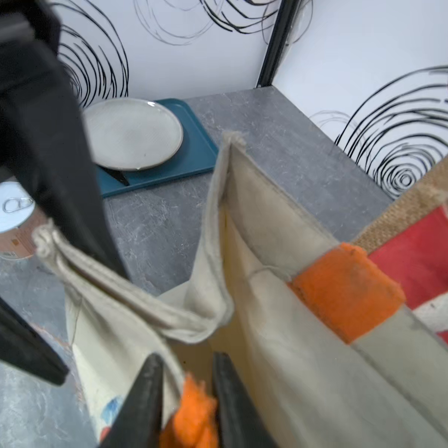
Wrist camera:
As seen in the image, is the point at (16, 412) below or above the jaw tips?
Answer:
Below.
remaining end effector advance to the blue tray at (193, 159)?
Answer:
41.5 cm.
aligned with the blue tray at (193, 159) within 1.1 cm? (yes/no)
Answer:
No.
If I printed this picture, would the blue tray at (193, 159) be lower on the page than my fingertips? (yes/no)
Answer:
No.
